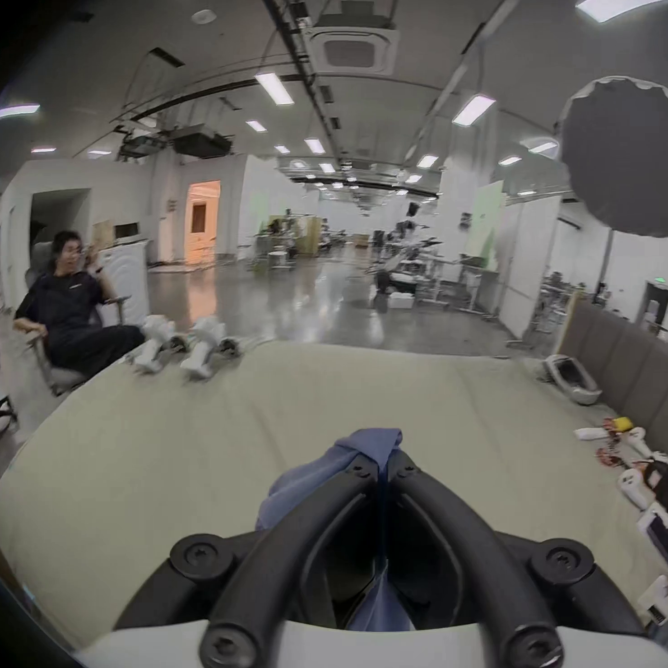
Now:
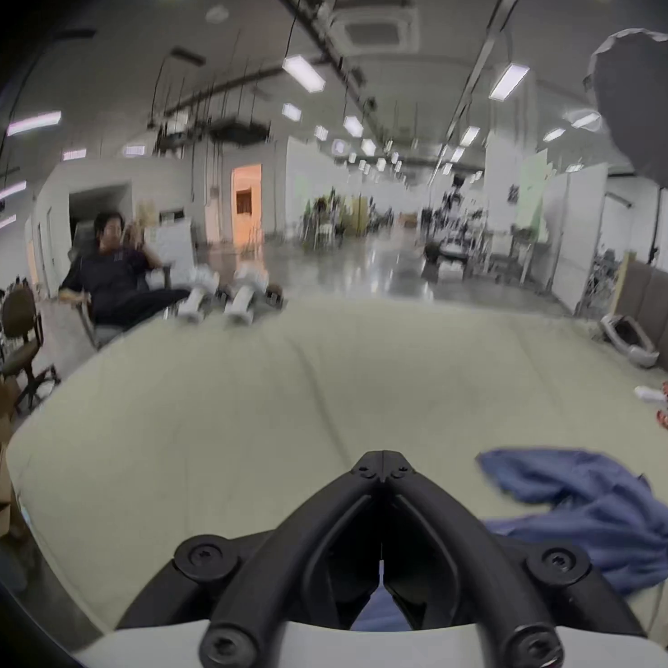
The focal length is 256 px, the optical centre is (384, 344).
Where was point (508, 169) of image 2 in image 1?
[462, 196]
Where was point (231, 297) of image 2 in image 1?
[187, 349]
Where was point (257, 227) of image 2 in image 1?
[210, 246]
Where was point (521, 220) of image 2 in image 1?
[472, 248]
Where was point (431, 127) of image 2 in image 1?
[390, 149]
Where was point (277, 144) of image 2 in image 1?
[237, 158]
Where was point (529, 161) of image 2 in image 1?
[484, 189]
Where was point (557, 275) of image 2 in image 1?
[504, 303]
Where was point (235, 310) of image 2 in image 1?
[192, 366]
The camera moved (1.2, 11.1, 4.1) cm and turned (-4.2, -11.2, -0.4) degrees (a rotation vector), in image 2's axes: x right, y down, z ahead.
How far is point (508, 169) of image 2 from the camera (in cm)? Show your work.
Match in image 1: (462, 196)
Lens distortion: too large to triangulate
Depth by eye ≈ 435.2 cm
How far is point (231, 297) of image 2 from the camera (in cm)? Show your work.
Match in image 1: (187, 349)
Lens distortion: too large to triangulate
Depth by eye ≈ 85.6 cm
